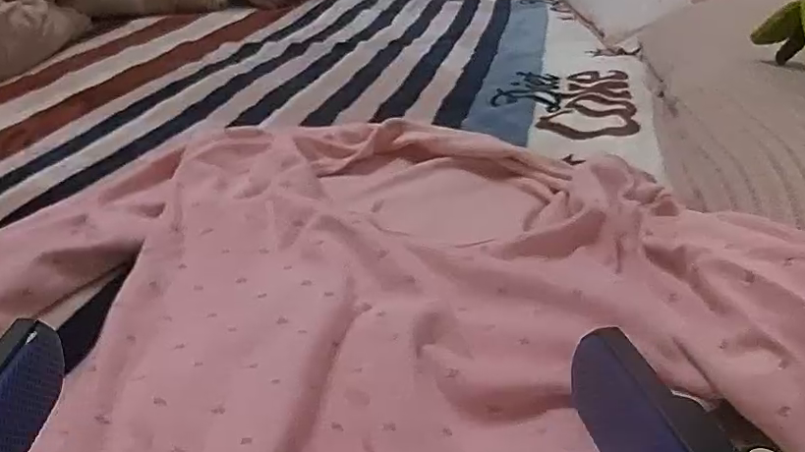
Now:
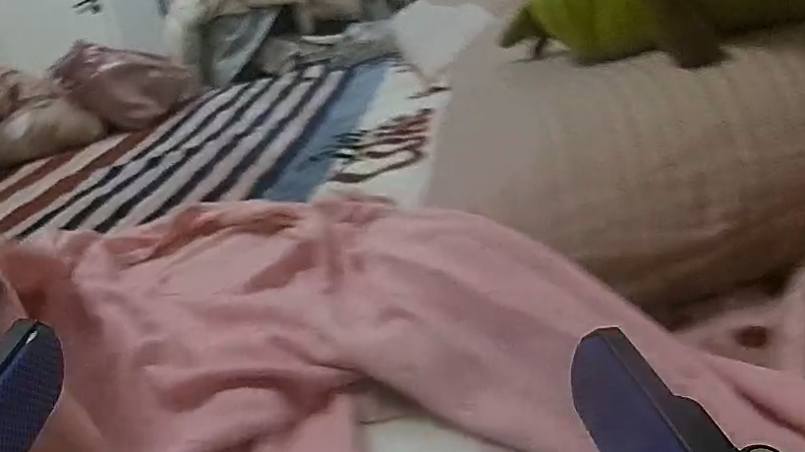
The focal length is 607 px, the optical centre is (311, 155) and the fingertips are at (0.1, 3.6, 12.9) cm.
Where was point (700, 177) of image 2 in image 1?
out of view
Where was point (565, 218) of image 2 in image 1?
out of view
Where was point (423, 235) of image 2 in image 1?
[772, 252]
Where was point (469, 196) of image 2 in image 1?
out of view
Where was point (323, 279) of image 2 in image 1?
[608, 262]
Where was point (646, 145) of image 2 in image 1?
out of view
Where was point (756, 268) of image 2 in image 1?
out of view
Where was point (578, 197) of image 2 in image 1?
out of view
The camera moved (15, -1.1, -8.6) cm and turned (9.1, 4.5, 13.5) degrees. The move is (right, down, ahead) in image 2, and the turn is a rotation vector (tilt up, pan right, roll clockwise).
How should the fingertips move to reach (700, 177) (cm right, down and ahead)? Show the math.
Same point in image 1: out of view, so can't triangulate
Depth by eye: about 24.2 cm
Right of the camera: about 18.2 cm
Down from the camera: about 1.0 cm
Offset = (right, down, depth) - fingertips = (18.2, 1.0, 24.2) - (0.1, 3.6, 12.9) = (18.1, -2.6, 11.3) cm
Would closing now pinch that exact spot? no
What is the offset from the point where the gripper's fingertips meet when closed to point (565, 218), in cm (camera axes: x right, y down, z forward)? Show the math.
Same point in image 1: out of view, so can't triangulate
Depth by eye: about 26.7 cm
Right of the camera: about 12.0 cm
Down from the camera: about 3.0 cm
Offset = (right, down, depth) - fingertips = (12.0, 3.0, 26.7) - (0.1, 3.6, 12.9) = (11.9, -0.6, 13.8) cm
Would closing now pinch that exact spot? no
